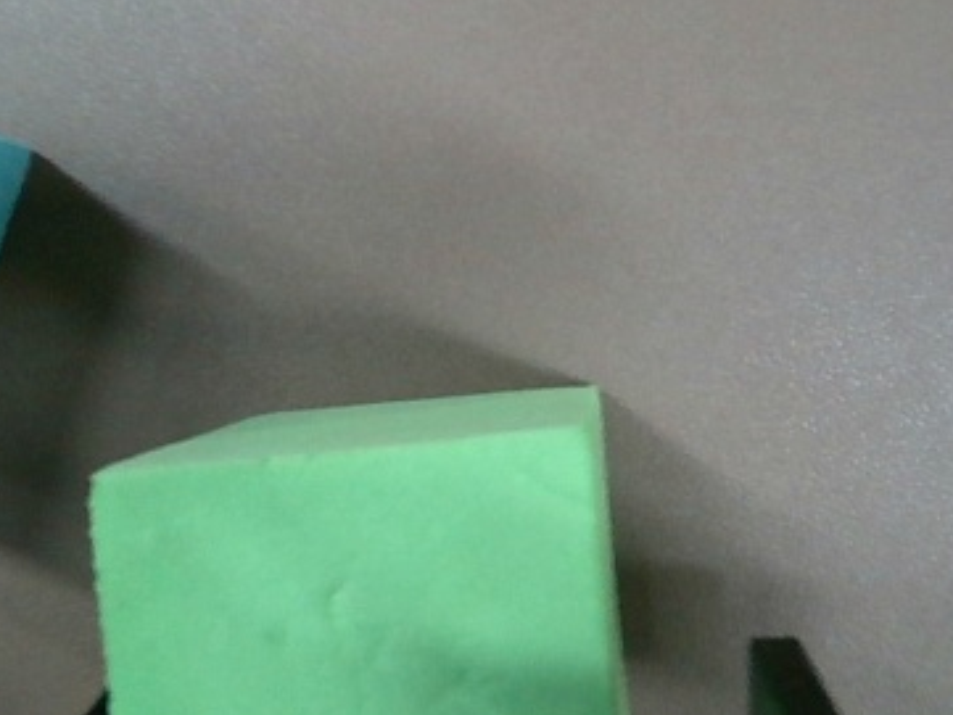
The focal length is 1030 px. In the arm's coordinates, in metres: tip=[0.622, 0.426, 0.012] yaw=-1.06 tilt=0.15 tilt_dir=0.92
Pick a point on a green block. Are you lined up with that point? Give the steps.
Green block: pixel (365, 666)
Where the gripper would land: (475, 660)
Offset right in the picture ≈ -0.006 m
Offset up in the picture ≈ 0.016 m
Picture right, in the arm's axes = (cos(yaw), sin(yaw)) = (cos(-1.06), sin(-1.06)) = (0.489, -0.872)
Picture up, in the arm's axes = (-sin(yaw), cos(yaw)) = (0.872, 0.489)
Move = offset right × picture right + offset up × picture up = -0.006 × (0.489, -0.872) + 0.016 × (0.872, 0.489) = (0.011, 0.013) m
Target = tip + move = (0.622, 0.426) + (0.011, 0.013) = (0.633, 0.439) m
Length of the move = √(0.011² + 0.013²) = 0.017 m
Lined up (within 0.02 m)? 0.017 < 0.02, so yes
